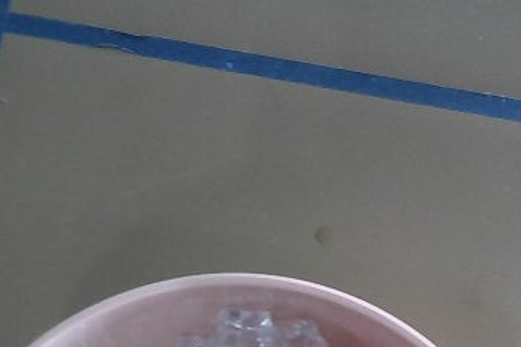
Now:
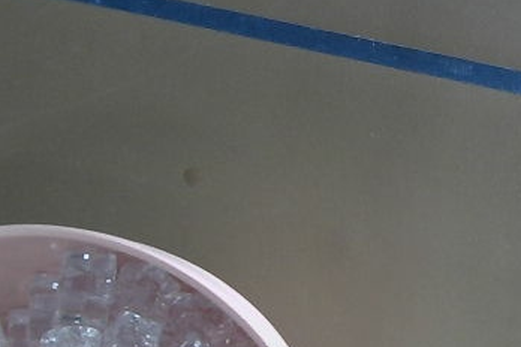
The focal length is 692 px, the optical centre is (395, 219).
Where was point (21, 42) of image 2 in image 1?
[151, 107]
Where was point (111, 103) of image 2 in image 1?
[242, 165]
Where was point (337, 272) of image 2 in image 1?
[474, 329]
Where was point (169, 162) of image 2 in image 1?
[301, 221]
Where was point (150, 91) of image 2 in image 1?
[281, 152]
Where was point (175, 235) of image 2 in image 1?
hidden
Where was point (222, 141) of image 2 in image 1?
[354, 199]
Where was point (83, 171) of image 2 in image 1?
[212, 233]
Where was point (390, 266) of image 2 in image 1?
out of view
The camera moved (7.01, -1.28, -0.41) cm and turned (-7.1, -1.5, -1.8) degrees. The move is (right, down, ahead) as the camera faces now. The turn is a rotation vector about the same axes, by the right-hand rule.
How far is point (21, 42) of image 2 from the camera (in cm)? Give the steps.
Match in image 1: (151, 107)
Lens distortion: small
With the camera's turn undone = (151, 107) rotated by (7.1, 1.5, 1.8) degrees = (170, 11)
Disparity in x = 170 - 21 = 149 px
Pixels from centre = 170 - 395 = -225 px
Depth = (focal length * move right - pixels from centre * move ahead) / disparity = (692 * 7.01 - (-225) * (-0.41)) / 149 = (4850.92 - 92.25) / 149 = 4758.67 / 149 = 31.9 cm
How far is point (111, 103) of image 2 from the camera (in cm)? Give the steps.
Match in image 1: (242, 165)
Lens distortion: small
With the camera's turn undone = (242, 165) rotated by (7.1, 1.5, 1.8) degrees = (261, 73)
Disparity in x = 261 - 111 = 150 px
Pixels from centre = 261 - 395 = -134 px
Depth = (focal length * move right - pixels from centre * move ahead) / disparity = (692 * 7.01 - (-134) * (-0.41)) / 150 = (4850.92 - 54.94) / 150 = 4795.98 / 150 = 32.0 cm
